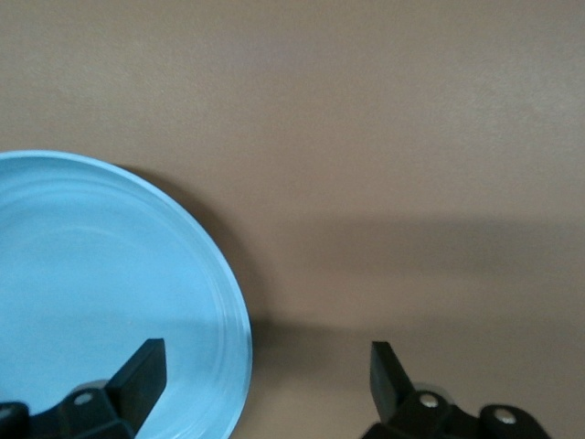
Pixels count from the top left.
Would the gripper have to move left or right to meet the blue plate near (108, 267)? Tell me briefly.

For the blue plate near (108, 267), it's left.

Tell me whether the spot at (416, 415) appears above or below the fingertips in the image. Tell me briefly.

The spot at (416, 415) appears below the fingertips in the image.

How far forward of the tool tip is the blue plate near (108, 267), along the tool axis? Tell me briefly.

34 mm from the fingertips.

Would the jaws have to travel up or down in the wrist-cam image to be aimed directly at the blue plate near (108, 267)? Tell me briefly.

Shift up, then it points at the blue plate near (108, 267).

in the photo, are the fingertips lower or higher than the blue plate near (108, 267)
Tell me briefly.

In the photo, the fingertips appear lower than the blue plate near (108, 267).

